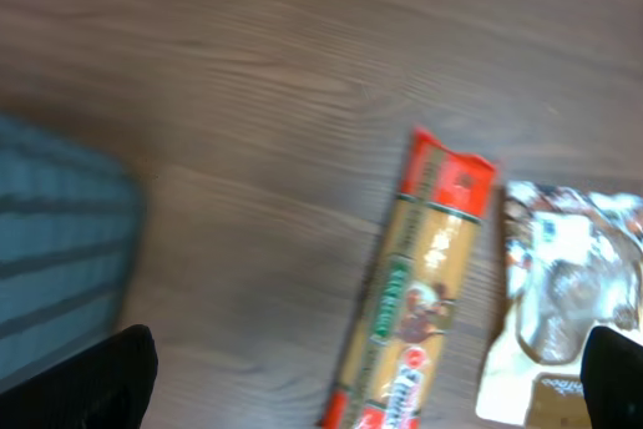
alignment move for the packet located at 388,371?
Answer:
To face the packet located at 388,371 head-on, the hand should translate 2.2 cm to the right and 21.2 cm down.
